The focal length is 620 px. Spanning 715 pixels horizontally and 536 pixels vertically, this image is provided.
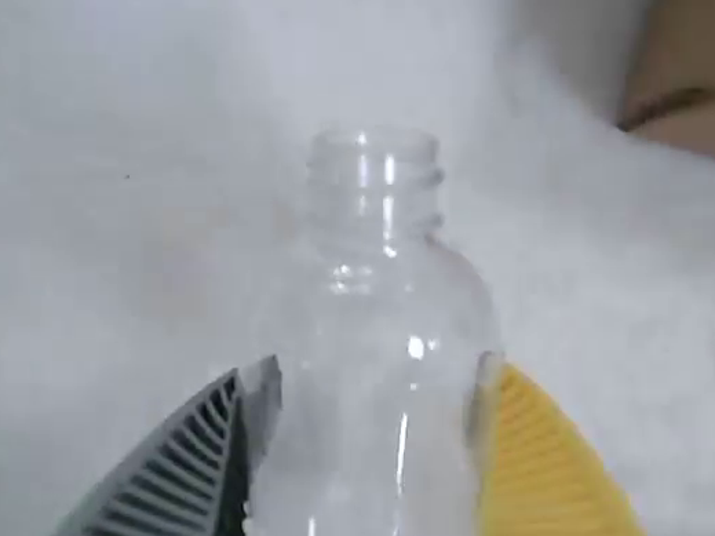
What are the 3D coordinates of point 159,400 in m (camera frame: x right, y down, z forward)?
(-0.058, 0.039, 0.181)

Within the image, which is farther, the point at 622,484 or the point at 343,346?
the point at 622,484

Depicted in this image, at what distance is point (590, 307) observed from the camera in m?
0.18

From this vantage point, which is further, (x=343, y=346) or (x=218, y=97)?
(x=218, y=97)

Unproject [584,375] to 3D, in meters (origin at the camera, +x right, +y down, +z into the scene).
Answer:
(0.064, 0.030, 0.178)

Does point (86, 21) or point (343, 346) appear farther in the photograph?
point (86, 21)

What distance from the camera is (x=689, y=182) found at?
0.17 m

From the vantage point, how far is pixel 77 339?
0.592 ft

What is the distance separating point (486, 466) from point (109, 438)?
0.376ft

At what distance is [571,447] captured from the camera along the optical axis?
0.13 metres

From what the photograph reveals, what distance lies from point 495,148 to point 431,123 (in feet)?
0.06

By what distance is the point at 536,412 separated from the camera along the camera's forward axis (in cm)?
14.0

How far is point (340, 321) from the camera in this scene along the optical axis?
0.12 meters

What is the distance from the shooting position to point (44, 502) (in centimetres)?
18.2

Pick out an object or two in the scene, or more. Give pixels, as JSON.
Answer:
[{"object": "clear capless plastic bottle", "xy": [374, 237]}]

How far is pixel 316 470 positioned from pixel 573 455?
0.170 feet

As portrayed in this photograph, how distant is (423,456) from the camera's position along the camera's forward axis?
0.12 m

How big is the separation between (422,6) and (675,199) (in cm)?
8.8
